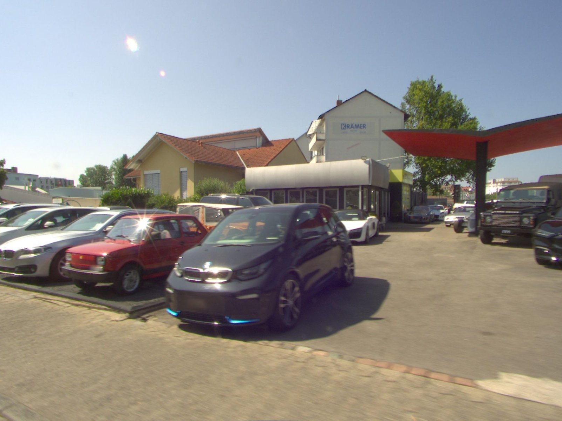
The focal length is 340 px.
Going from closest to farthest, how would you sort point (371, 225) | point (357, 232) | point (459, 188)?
point (357, 232)
point (371, 225)
point (459, 188)

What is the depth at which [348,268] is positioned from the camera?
21.9 ft

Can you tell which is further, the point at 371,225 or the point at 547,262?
the point at 371,225

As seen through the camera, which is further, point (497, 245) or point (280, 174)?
point (280, 174)

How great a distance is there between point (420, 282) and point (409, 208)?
26.7 metres

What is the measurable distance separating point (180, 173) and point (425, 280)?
22014mm

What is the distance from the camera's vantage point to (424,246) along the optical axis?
12.4 m

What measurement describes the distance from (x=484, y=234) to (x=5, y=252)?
13786 mm

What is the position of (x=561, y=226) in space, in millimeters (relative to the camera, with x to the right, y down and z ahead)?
(6324, 355, 7995)

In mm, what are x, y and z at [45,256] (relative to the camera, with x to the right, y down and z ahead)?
(-4717, 895, 6739)

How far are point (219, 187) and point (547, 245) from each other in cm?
1571

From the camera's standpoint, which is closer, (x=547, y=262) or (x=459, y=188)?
(x=547, y=262)

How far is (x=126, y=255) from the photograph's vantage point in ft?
18.6

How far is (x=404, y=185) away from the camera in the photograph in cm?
2979

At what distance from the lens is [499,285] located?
6429 mm

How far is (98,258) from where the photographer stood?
18.5 ft

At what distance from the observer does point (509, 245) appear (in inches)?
480

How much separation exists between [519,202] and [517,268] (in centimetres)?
503

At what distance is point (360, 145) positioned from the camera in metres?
44.6

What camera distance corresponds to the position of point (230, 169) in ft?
94.6

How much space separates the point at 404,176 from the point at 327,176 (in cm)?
1260

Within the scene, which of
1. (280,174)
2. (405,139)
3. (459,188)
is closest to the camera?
(405,139)

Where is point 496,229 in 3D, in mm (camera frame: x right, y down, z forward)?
(6916, 598, 11312)
